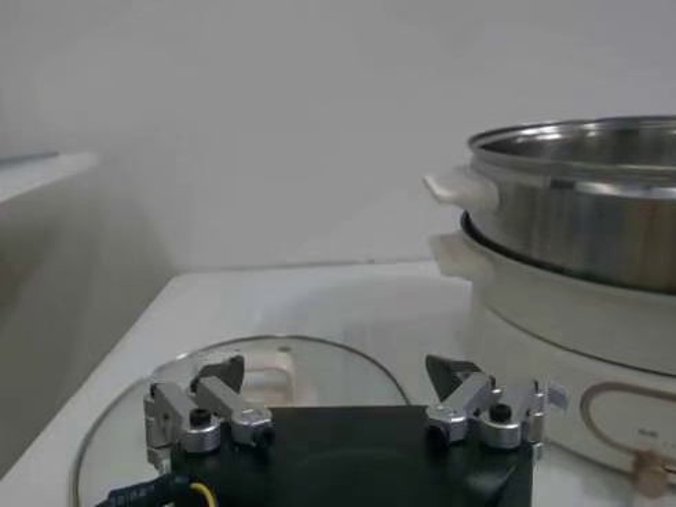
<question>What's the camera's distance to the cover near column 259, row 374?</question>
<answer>37.2cm</answer>
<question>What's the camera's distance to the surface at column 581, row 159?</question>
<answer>47.9cm</answer>
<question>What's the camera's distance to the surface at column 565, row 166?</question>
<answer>28.2cm</answer>
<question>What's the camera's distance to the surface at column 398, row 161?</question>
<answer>68.9cm</answer>
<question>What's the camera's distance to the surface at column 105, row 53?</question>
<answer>62.6cm</answer>
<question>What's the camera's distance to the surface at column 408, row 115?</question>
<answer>66.4cm</answer>
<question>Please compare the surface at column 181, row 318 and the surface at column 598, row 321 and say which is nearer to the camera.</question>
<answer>The surface at column 598, row 321</answer>
